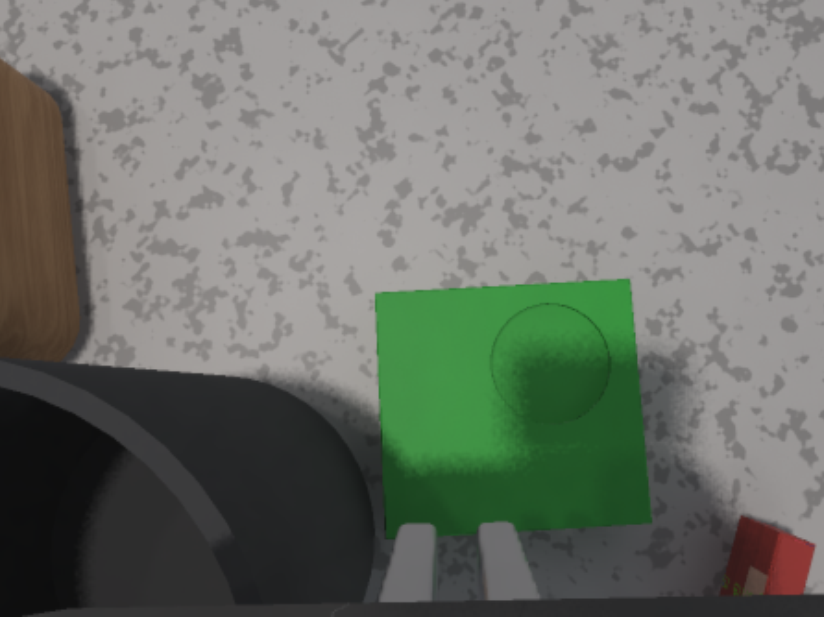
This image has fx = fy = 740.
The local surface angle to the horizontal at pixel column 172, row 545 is 0°.
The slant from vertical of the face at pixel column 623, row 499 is 90°.
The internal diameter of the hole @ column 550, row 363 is 3.7 centimetres.
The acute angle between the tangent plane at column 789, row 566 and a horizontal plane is 0°.
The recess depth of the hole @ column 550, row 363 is 0.3 centimetres.
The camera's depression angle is 83°.
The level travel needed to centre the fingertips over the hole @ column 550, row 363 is 4.8 centimetres.
